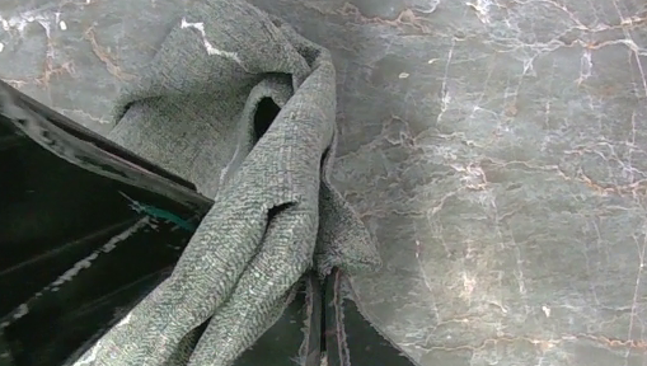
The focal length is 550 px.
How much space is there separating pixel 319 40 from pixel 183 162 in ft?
0.241

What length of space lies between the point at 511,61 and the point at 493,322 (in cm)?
10.3

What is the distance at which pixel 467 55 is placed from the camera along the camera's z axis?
218 mm

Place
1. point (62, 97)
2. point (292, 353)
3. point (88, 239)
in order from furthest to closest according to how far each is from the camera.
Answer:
point (62, 97) → point (88, 239) → point (292, 353)

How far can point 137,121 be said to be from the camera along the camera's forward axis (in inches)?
8.78

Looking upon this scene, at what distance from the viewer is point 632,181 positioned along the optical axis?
20.9 cm

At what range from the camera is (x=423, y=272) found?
22.0cm

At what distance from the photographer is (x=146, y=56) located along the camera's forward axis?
0.776 ft

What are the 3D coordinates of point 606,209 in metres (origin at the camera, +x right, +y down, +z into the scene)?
(0.110, 0.010, 0.210)

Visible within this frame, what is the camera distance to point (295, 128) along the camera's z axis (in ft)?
0.478

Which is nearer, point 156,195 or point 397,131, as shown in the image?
point 156,195

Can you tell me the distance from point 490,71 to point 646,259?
9.5 cm

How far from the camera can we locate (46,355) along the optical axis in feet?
0.429

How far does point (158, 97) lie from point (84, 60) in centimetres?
4.9

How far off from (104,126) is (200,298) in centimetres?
14.0

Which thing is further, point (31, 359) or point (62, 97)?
point (62, 97)

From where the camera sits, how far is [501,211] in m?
0.216

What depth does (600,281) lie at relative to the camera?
21.0 centimetres

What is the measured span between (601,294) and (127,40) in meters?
0.220

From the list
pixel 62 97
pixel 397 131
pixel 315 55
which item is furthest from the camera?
pixel 62 97

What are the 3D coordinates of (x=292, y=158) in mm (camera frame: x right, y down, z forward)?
(-7, -6, 137)

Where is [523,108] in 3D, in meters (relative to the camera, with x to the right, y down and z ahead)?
(0.078, -0.029, 0.215)

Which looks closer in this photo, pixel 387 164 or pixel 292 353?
pixel 292 353
